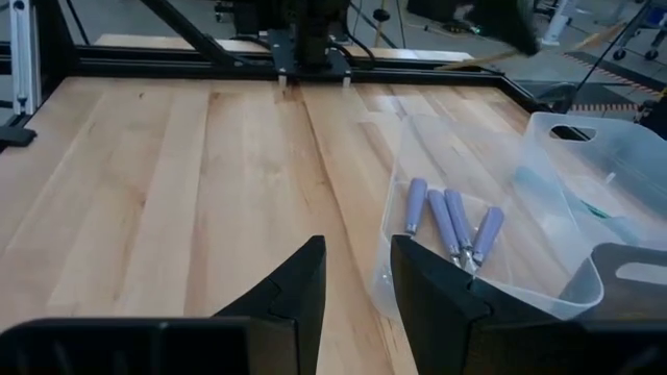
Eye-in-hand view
point (x=211, y=47) distance from viewpoint (meters) ... 0.495
point (x=559, y=263) z distance from camera (meters) ... 0.324
camera-nearest of point (x=586, y=101) and point (x=430, y=317) ... point (x=430, y=317)
camera distance point (x=200, y=175) minus point (x=104, y=300) (meters) ... 0.114
